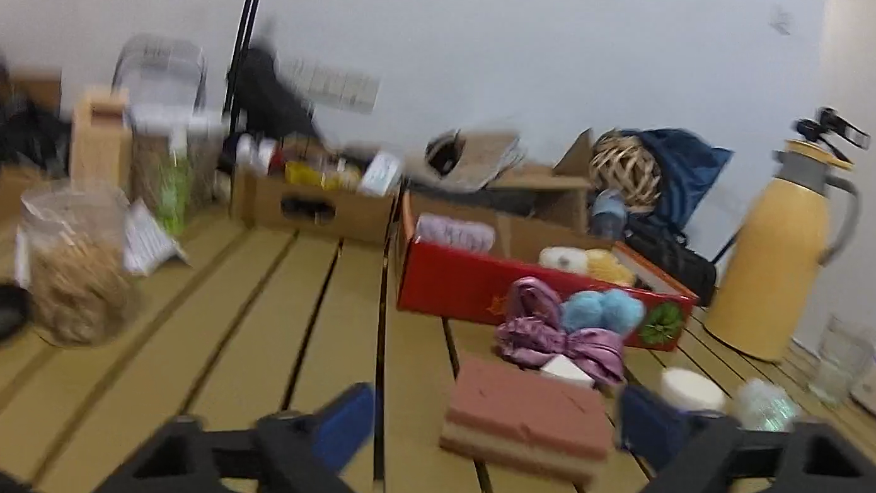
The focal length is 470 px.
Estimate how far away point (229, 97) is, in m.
0.79
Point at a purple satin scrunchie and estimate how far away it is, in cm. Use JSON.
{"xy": [530, 338], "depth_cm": 39.0}
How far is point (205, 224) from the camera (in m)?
0.49
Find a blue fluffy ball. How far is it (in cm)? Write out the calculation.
Location: (621, 309)
Edges: (611, 330), (628, 293)
Apparent size = √((628 − 611)² + (330 − 293)²) = 41 px
True size ≈ 3.7 cm
Depth = focal length × true size ÷ apparent size = 470 × 3.7 ÷ 41 = 42.4 cm
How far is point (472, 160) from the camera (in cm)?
84.9
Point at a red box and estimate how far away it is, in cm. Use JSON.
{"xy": [442, 281], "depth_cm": 43.1}
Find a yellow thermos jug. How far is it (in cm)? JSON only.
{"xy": [782, 250], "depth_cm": 55.0}
